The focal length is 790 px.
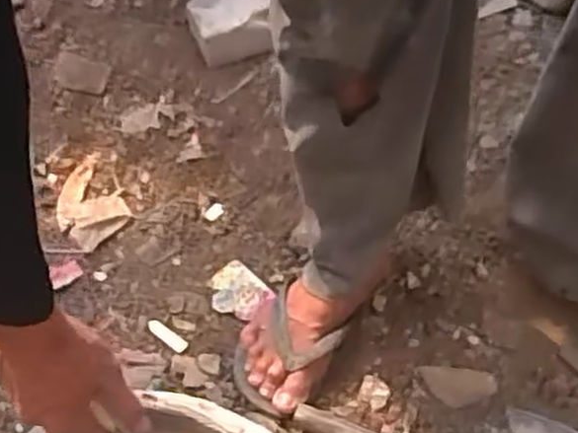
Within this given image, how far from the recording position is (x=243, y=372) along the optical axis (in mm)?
839

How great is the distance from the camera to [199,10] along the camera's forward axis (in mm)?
1075

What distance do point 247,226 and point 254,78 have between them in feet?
0.75

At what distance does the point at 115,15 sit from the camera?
118.1 cm

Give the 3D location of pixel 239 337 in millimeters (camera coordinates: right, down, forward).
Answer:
(-57, 138, 870)

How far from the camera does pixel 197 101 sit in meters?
1.07

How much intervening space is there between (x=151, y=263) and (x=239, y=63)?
1.041 feet

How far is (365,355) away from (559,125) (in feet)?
1.01

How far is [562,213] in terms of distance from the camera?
771mm

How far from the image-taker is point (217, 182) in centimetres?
99.8

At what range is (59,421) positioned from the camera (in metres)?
0.56

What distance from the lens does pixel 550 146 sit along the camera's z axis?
29.96 inches

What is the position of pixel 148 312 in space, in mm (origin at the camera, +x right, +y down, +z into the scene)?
(-163, 112, 893)

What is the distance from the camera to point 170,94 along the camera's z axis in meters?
1.08

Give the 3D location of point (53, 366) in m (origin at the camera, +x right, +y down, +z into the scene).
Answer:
(-0.166, 0.106, 0.535)
